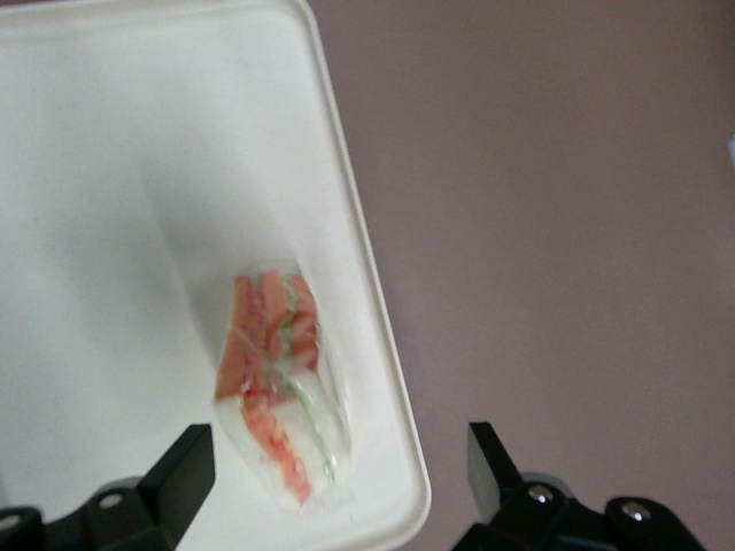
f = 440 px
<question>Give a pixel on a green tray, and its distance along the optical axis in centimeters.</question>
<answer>I don't see any green tray in this image.</answer>
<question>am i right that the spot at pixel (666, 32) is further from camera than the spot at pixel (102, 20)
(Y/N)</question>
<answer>Y.</answer>
